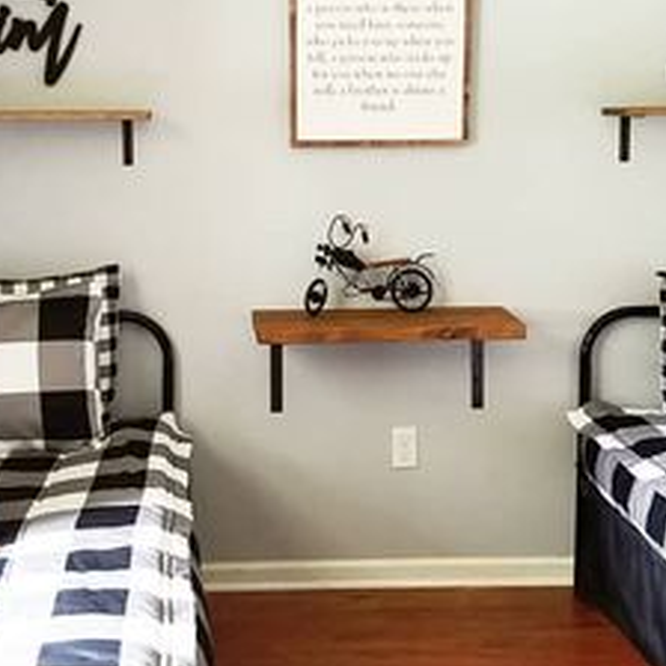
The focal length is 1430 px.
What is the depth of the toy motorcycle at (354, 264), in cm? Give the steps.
Edges: (304, 289), (436, 289)
True span ≈ 32.2 cm
Apparent span = 436 - 304 = 132 px
Depth = focal length · true span / apparent span = 1430 · 32.2 / 132 = 348.8 cm
